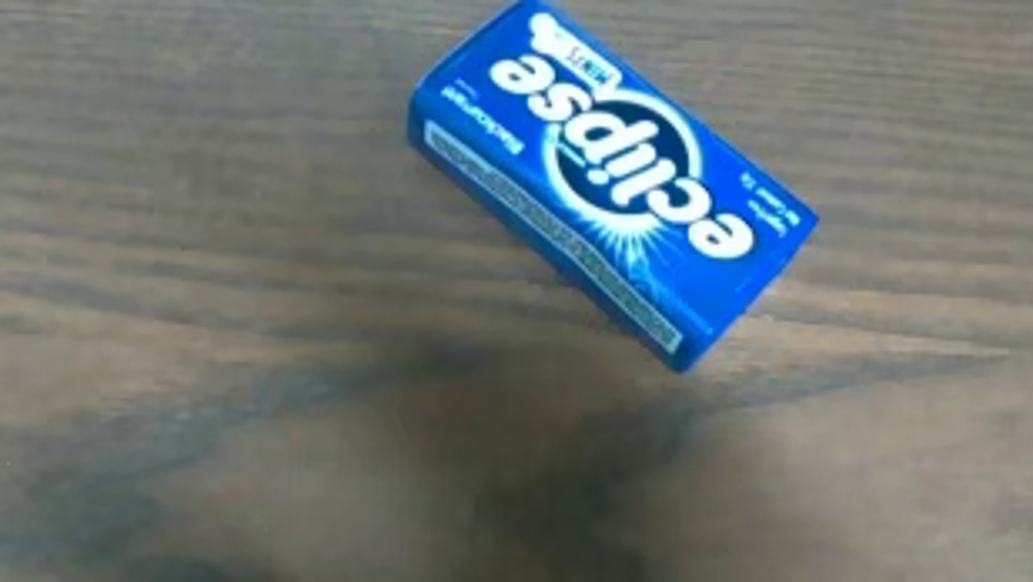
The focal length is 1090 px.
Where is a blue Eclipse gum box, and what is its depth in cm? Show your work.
Location: (663, 222)
Edges: (461, 47), (754, 300)
Size in pixels = √((754 - 461)² + (300 - 47)²) = 387 px
Physical size ≈ 7.7 cm
Distance = focal length × physical size / size in pixels = 1090 × 7.7 / 387 = 21.7 cm
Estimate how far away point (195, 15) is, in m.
0.243
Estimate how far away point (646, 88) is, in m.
0.216
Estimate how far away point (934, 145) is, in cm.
24.5
